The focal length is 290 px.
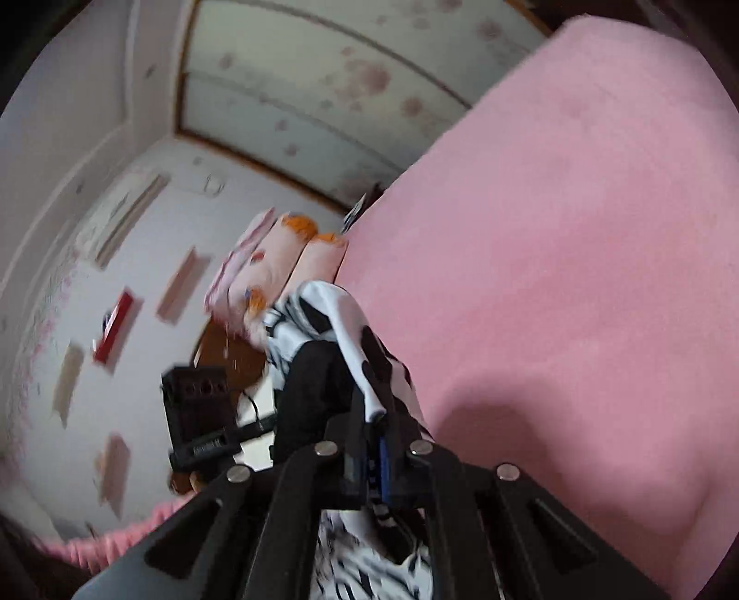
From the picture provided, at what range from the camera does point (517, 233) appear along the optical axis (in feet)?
1.19

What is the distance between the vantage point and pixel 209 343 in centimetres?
147.5

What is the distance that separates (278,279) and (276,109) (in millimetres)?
1339

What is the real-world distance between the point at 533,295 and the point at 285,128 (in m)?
2.12

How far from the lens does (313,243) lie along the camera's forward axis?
1.40m

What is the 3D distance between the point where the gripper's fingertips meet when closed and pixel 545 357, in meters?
0.21

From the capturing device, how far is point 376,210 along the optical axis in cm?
127.0

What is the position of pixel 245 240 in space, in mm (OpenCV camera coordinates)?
(-644, -394, 1334)

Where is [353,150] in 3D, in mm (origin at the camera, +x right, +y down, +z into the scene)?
(-121, -1187, 1787)

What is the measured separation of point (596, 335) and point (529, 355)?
81mm

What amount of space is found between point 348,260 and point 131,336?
1.46m

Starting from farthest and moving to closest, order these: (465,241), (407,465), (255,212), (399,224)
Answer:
(255,212) → (399,224) → (465,241) → (407,465)

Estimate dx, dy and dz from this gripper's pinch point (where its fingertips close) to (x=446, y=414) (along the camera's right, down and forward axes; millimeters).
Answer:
(96, 89, 210)

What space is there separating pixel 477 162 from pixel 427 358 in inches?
19.14

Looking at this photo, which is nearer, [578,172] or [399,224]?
[578,172]

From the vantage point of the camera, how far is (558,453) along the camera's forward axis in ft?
0.61

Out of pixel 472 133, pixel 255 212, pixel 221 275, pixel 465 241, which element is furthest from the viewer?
pixel 255 212

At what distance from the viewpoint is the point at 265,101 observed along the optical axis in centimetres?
147.5

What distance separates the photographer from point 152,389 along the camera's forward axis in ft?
4.34

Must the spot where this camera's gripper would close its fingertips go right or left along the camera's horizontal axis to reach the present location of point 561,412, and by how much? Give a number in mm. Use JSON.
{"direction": "right", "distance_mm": 171}

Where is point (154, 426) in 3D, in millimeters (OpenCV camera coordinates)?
(-1331, 678, 1272)

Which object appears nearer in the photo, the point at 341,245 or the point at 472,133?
the point at 472,133

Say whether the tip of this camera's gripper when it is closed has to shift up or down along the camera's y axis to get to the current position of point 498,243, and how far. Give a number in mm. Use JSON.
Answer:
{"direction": "up", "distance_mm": 150}

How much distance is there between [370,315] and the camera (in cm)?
74.1

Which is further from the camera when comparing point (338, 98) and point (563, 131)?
point (338, 98)

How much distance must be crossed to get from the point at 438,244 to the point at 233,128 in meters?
2.18

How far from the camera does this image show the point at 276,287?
4.198 ft
